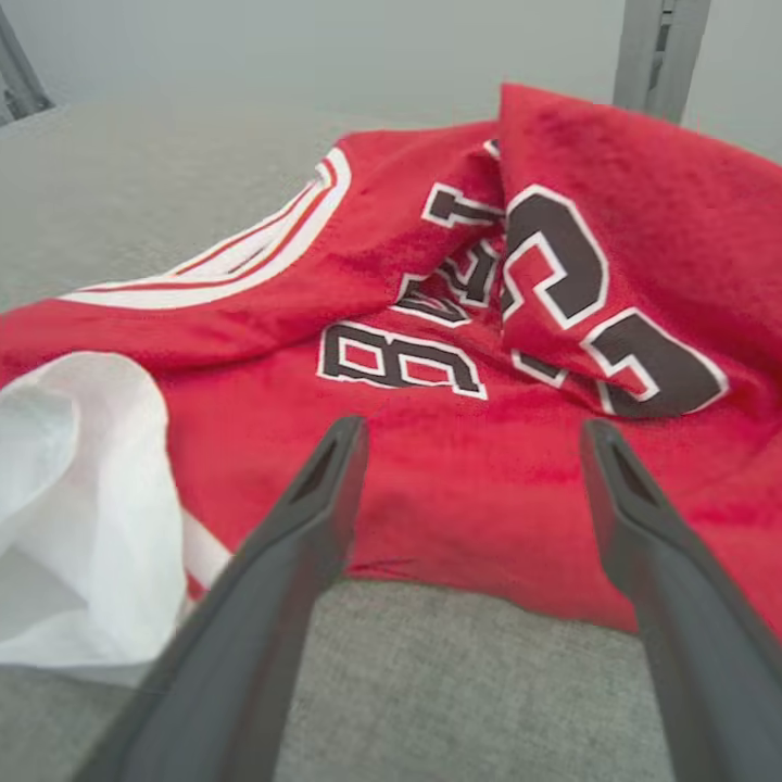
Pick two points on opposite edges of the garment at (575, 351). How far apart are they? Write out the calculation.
True span ≈ 14.7 cm
Opposite edges: (517, 602), (631, 114)
Span in pixels = √((631 − 517)² + (602 − 114)²) = 501 px
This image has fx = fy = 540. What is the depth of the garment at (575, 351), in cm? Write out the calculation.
Distance from the camera = focal length × true span ÷ span in pixels = 540 × 14.7 ÷ 501 = 15.8 cm
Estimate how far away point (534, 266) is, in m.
0.17
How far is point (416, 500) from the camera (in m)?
0.15
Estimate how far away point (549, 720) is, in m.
0.13
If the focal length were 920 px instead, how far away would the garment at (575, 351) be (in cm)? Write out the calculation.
Distance from the camera = focal length × true span ÷ span in pixels = 920 × 14.7 ÷ 501 = 27.0 cm
